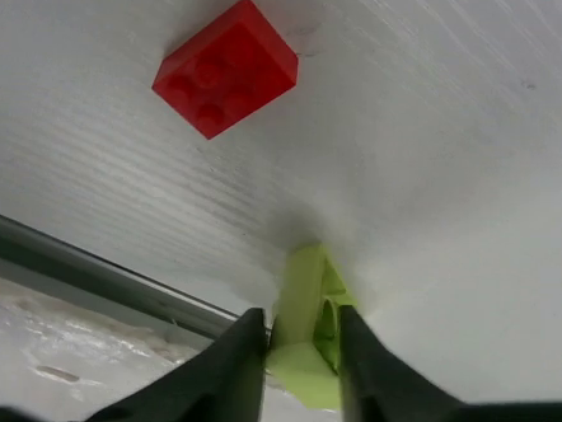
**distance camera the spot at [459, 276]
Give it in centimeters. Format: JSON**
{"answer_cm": 15.5}

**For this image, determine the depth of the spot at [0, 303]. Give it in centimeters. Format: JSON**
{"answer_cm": 18.0}

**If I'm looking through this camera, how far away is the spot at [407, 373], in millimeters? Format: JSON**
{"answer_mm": 89}

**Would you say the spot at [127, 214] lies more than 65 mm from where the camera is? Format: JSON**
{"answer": true}

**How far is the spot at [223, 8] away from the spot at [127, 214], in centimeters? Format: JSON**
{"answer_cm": 6.8}

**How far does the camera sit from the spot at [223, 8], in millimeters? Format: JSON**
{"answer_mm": 97}

